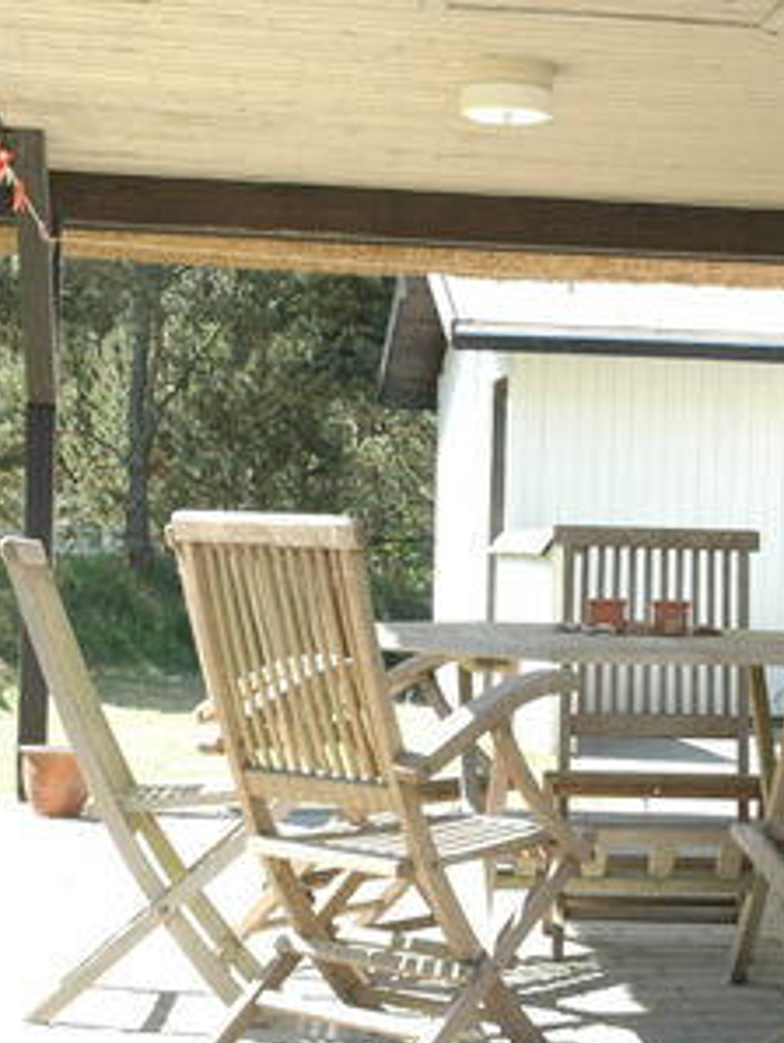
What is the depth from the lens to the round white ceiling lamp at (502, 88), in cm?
682.4
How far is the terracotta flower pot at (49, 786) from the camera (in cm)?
825.0
